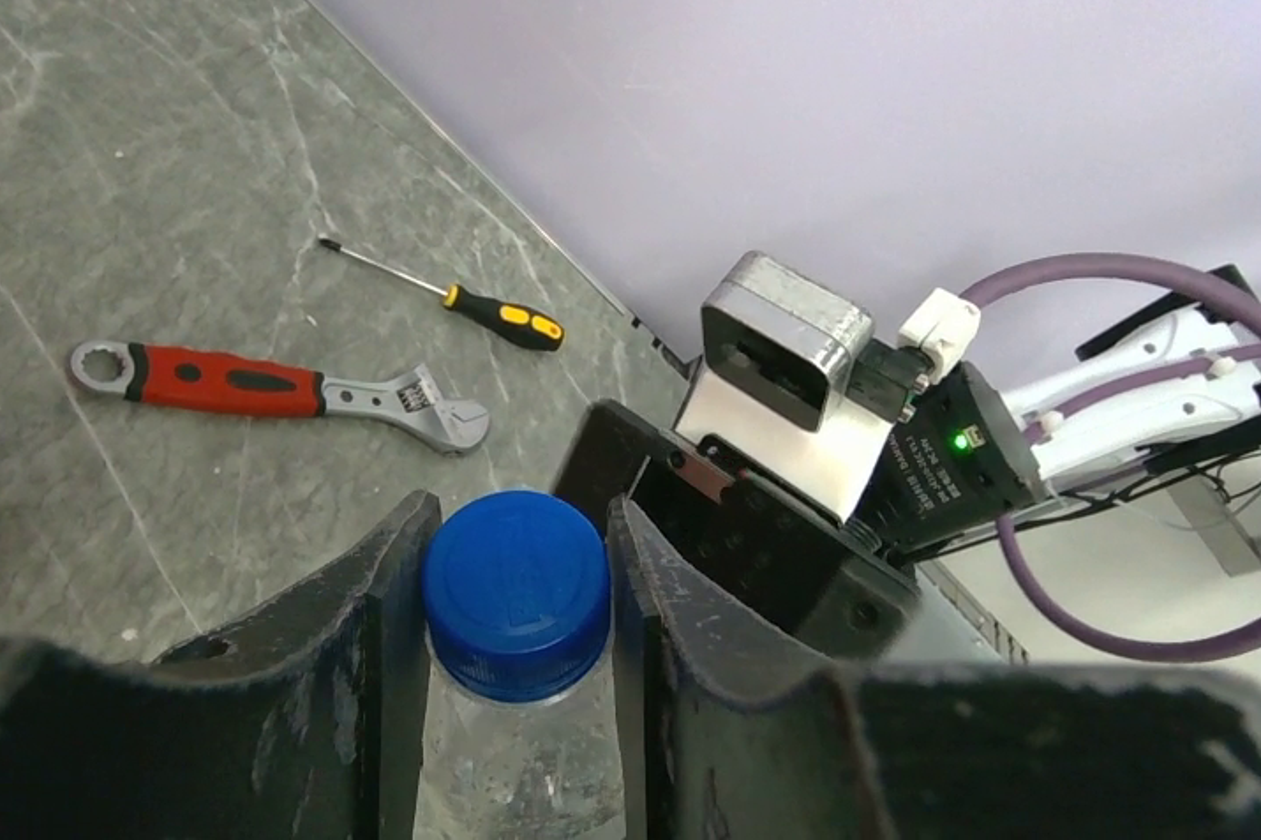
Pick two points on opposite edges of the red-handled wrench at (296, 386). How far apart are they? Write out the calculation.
Physical size ≈ 25.3 cm
Edge pixels: (75, 350), (488, 418)
Size in the image = sqrt((488 - 75)^2 + (418 - 350)^2) = 419 px
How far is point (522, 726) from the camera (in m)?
0.47
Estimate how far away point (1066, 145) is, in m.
0.56
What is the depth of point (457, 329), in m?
0.59
